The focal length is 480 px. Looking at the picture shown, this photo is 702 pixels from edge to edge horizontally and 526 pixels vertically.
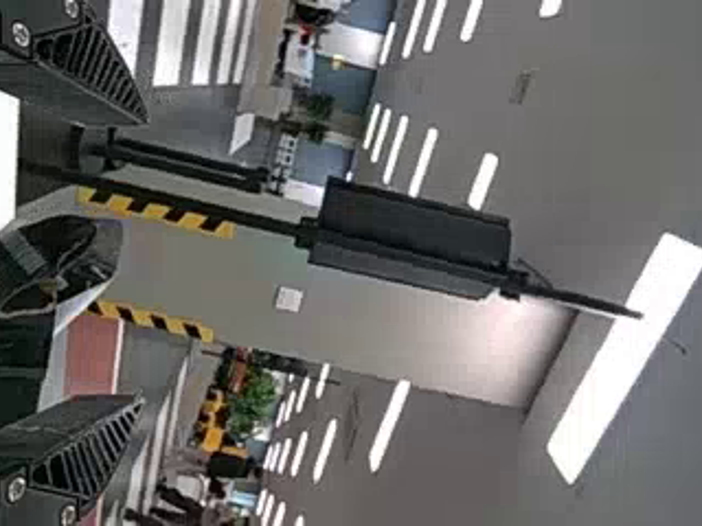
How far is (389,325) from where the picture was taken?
2.549 metres

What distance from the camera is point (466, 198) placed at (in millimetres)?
4690

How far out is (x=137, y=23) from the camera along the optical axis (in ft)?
7.260

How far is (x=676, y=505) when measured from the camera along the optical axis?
5.904ft

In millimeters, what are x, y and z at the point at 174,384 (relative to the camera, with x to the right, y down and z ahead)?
(-2304, 1588, 6024)

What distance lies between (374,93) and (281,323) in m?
10.021

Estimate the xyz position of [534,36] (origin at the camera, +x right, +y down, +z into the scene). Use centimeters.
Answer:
(151.5, -189.6, 403.7)

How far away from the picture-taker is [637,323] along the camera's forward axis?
7.156 feet

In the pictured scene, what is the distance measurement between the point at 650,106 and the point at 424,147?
420.4 centimetres

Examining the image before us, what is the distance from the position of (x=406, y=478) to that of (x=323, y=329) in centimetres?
247.5

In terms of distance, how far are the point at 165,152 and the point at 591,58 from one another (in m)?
2.700

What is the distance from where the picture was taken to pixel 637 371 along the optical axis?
2117mm

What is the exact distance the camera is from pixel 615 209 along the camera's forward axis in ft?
8.407

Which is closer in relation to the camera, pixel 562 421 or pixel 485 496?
pixel 562 421

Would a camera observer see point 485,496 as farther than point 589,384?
Yes

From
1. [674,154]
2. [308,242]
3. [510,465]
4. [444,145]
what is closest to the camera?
[308,242]

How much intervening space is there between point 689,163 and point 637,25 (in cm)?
107.6

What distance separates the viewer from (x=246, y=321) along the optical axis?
8.189 ft

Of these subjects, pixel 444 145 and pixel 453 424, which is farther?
pixel 444 145

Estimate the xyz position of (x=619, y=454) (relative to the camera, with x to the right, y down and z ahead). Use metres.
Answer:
(1.144, 0.823, 2.108)

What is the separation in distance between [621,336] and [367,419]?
14.334 ft

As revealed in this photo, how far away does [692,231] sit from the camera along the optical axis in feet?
6.759

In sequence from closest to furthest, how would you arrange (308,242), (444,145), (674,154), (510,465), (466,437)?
(308,242) < (674,154) < (510,465) < (466,437) < (444,145)
